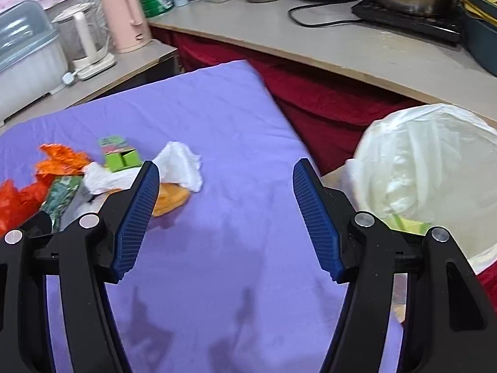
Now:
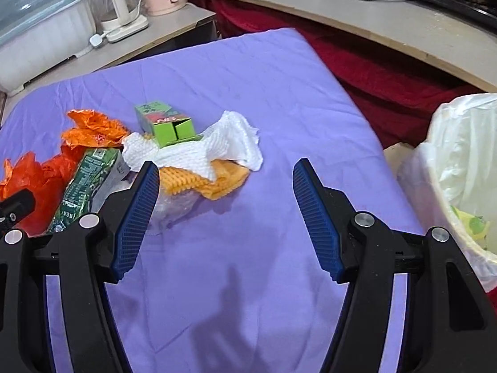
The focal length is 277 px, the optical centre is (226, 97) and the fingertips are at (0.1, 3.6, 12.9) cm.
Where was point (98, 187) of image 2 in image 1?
[65, 207]
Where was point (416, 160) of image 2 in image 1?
[345, 175]
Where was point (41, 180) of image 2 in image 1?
[19, 202]
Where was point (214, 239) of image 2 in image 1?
[165, 251]
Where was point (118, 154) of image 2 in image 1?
[81, 180]
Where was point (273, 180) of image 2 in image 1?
[213, 199]
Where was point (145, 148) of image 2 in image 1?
[101, 175]
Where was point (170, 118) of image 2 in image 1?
[119, 149]
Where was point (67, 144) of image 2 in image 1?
[40, 173]
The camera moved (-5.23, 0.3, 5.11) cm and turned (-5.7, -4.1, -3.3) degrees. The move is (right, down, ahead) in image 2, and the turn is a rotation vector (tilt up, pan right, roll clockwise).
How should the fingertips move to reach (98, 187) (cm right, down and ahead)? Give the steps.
Match in image 1: (65, 207)
Lens distortion: too large to triangulate
Depth by eye ~ 25.2 cm
Right of the camera ~ -13.1 cm
Down from the camera ~ 9.2 cm
Offset = (right, down, depth) - fingertips = (-13.1, 9.2, 25.2) - (0.1, 3.6, 12.9) = (-13.2, 5.6, 12.3) cm
Between the fingers? no
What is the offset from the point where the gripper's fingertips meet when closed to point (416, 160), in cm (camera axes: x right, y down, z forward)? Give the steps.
Match in image 1: (345, 175)
Lens distortion: too large to triangulate
Depth by eye ~ 24.9 cm
Right of the camera ~ 21.2 cm
Down from the camera ~ 7.0 cm
Offset = (right, down, depth) - fingertips = (21.2, 7.0, 24.9) - (0.1, 3.6, 12.9) = (21.1, 3.4, 12.0) cm
Between the fingers? no
